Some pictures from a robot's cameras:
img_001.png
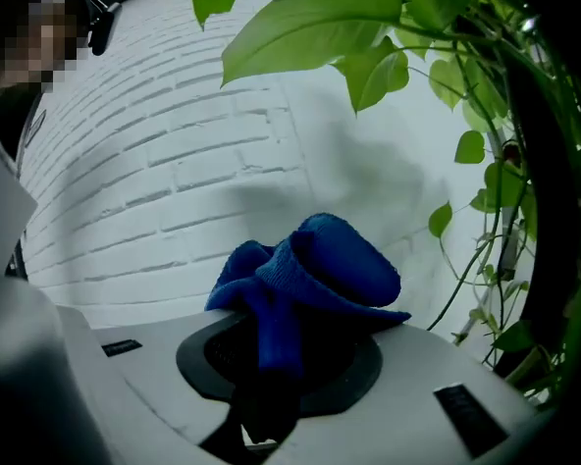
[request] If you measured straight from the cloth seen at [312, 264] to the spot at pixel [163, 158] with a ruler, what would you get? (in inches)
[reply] about 13.2 inches
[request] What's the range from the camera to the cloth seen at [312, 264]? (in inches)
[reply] about 3.5 inches
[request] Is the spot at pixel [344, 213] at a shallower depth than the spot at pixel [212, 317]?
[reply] no
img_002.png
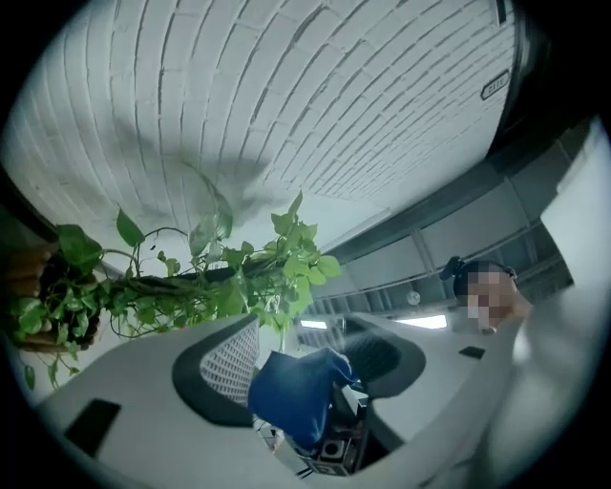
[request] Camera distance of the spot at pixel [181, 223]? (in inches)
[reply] about 25.4 inches
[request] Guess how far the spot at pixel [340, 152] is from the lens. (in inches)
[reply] about 22.7 inches
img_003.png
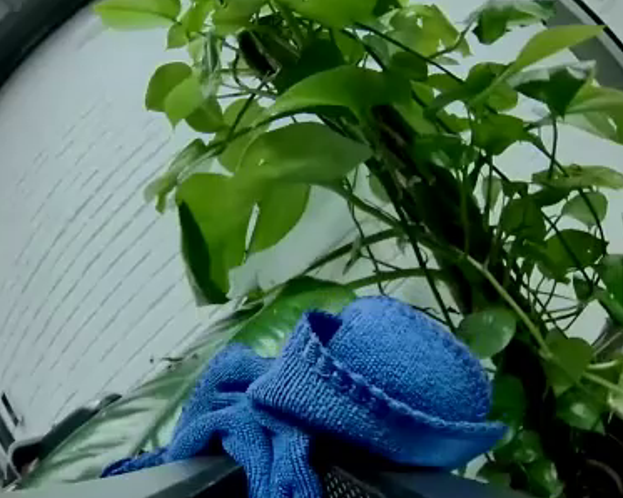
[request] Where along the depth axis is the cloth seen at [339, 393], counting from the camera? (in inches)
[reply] about 2.6 inches
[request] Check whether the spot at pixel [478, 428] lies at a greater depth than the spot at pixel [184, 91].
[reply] no
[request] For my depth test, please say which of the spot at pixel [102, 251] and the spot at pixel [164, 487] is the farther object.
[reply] the spot at pixel [102, 251]
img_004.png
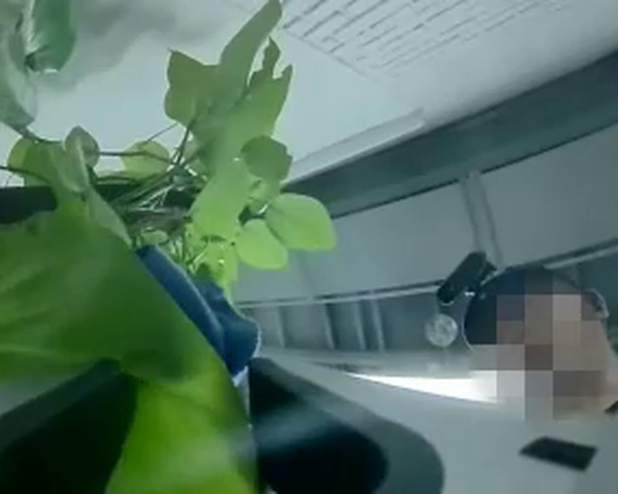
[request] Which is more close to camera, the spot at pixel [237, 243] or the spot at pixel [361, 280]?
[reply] the spot at pixel [237, 243]
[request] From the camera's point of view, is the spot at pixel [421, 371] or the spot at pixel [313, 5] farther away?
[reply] the spot at pixel [421, 371]
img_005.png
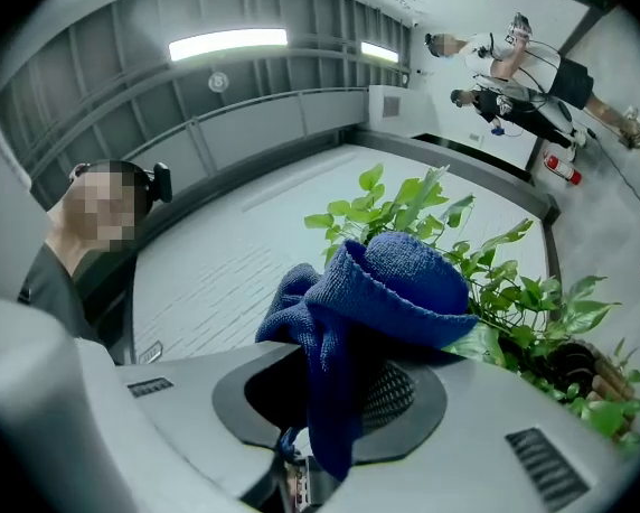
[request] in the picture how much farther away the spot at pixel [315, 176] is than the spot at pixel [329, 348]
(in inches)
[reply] about 75.8 inches
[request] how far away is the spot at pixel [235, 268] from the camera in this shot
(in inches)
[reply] about 47.8 inches
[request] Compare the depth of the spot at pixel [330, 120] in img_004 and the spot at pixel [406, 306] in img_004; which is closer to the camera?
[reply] the spot at pixel [330, 120] in img_004
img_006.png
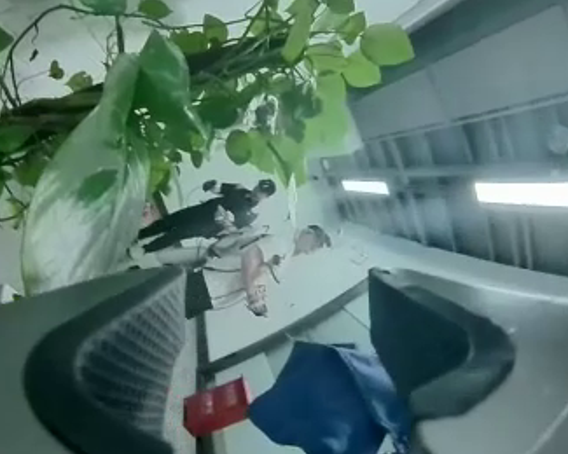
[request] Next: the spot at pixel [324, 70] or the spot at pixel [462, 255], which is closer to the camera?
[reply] the spot at pixel [324, 70]
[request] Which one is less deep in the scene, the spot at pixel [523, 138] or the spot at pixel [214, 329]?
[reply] the spot at pixel [523, 138]
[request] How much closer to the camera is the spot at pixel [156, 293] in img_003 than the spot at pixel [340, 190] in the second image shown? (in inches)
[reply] 9.5 inches
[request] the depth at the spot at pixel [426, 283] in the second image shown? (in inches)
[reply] about 71.2 inches
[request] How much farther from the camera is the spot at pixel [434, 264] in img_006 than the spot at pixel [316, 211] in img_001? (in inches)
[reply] 118.8 inches
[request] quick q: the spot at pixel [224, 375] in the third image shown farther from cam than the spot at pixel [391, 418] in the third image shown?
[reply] yes
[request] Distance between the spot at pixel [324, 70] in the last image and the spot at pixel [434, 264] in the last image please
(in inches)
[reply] about 131.8 inches
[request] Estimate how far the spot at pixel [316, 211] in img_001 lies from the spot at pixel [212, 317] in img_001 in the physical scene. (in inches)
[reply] about 9.9 inches
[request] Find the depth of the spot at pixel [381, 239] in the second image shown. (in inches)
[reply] about 93.7 inches
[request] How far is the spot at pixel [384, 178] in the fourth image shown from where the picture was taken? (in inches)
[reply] about 101.3 inches
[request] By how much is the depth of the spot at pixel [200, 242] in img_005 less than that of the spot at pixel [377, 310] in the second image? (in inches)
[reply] 42.6 inches
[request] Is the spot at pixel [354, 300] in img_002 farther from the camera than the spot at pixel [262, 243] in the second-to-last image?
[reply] yes
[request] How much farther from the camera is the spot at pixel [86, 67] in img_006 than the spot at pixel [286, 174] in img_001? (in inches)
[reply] 19.4 inches
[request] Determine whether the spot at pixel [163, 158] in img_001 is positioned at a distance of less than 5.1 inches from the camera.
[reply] no
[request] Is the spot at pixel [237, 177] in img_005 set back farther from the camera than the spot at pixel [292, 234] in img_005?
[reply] yes
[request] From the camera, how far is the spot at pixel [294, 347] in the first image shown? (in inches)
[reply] about 3.1 inches
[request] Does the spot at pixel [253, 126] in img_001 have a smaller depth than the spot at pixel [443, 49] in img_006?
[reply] yes
